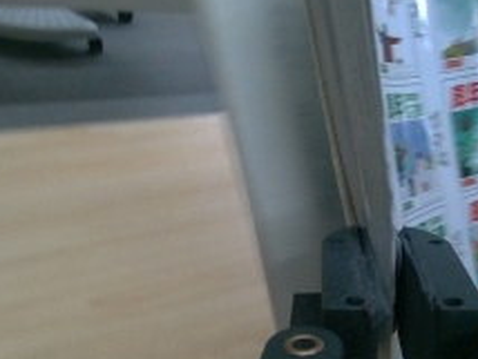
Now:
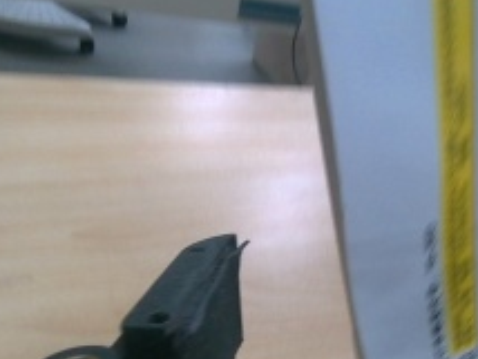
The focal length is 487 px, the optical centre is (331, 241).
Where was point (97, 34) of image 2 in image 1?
[104, 33]
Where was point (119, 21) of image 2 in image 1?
[125, 17]
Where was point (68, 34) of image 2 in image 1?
[76, 36]
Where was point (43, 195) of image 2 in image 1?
[59, 262]
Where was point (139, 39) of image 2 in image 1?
[145, 33]
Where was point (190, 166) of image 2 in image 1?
[196, 211]
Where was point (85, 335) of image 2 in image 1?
out of view
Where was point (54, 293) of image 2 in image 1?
out of view
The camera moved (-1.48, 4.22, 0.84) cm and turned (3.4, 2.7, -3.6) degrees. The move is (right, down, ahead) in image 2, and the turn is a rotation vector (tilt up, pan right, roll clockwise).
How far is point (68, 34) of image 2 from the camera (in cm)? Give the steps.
Match in image 1: (76, 36)
Lens distortion: small
Corrected for the turn = (76, 36) rotated by (-3.4, -2.7, 3.6) degrees = (65, 48)
Shift in y = 48 - 34 = 14 px
Pixels from centre = 48 - 241 = -193 px
Depth = (focal length · move down - pixels from centre · move ahead) / shift = (487 · 4.22 - (-193) · 0.84) / 14 = (2055.14 - (-162.12)) / 14 = 2217.26 / 14 = 158.4 cm
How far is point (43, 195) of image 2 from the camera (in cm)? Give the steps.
Match in image 1: (59, 262)
Lens distortion: small
Corrected for the turn = (59, 262) rotated by (-3.4, -2.7, 3.6) degrees = (25, 274)
Shift in y = 274 - 195 = 79 px
Pixels from centre = 274 - 241 = 33 px
Depth = (focal length · move down - pixels from centre · move ahead) / shift = (487 · 4.22 - 33 · 0.84) / 79 = (2055.14 - 27.72) / 79 = 2027.42 / 79 = 25.7 cm
